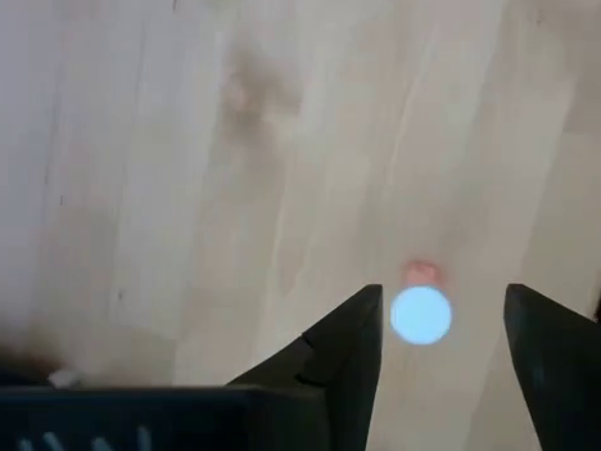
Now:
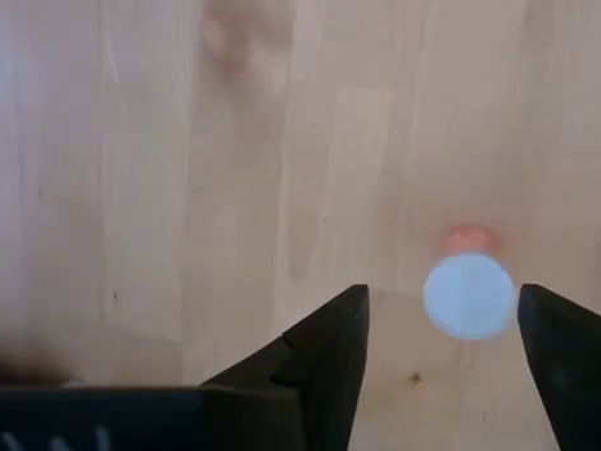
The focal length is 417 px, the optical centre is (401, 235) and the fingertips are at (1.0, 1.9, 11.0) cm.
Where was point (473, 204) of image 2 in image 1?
[426, 245]
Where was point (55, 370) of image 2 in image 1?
[51, 359]
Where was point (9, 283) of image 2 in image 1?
[17, 276]
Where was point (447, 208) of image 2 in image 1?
[407, 246]
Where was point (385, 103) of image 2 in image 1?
[368, 162]
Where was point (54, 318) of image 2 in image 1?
[57, 311]
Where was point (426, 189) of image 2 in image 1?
[393, 230]
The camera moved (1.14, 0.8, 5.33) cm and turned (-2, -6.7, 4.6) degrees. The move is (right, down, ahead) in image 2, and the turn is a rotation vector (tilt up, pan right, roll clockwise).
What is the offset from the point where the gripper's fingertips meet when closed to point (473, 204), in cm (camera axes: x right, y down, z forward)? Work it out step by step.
Same point in image 1: (426, 245)
Lens distortion: small
Without the rotation = (426, 245) rotated by (2, 6.7, -4.6) degrees = (476, 226)
Disparity in y = 226 - 204 = 22 px
Pixels from centre = 226 - 235 = -9 px
Depth = (focal length · move down - pixels from centre · move ahead) / disparity = (417 · 0.8 - (-9) · 5.33) / 22 = (333.6 - (-47.97)) / 22 = 381.57 / 22 = 17.3 cm
Right of the camera = (x - centre x) · depth / focal length = (473 - 401) · 17.3 / 417 = 3.0 cm
Down from the camera = (y - centre y) · depth / focal length = (204 - 235) · 17.3 / 417 = -1.3 cm
From the fingertips = (right, down, depth) - fingertips = (3.0, -1.3, 17.3) - (1.0, 1.9, 11.0) = (2.0, -3.2, 6.3) cm
Would the fingertips close on that exact spot? no
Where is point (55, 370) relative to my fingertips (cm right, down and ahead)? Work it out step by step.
Same point in image 1: (51, 359)
Lens distortion: small
Without the rotation = (51, 359) rotated by (2, 6.7, -4.6) degrees = (139, 357)
Disparity in x = 139 - 55 = 84 px
Pixels from centre = 139 - 401 = -262 px
Depth = (focal length · move right - pixels from centre · move ahead) / disparity = (417 · 1.14 - (-262) · 5.33) / 84 = (475.38 - (-1396.46)) / 84 = 1871.84 / 84 = 22.3 cm
Right of the camera ≈ -18.8 cm
Down from the camera ≈ 7.3 cm
From the fingertips = (right, down, depth) - fingertips = (-18.8, 7.3, 22.3) - (1.0, 1.9, 11.0) = (-19.8, 5.4, 11.3) cm
Would the fingertips close on that exact spot? no
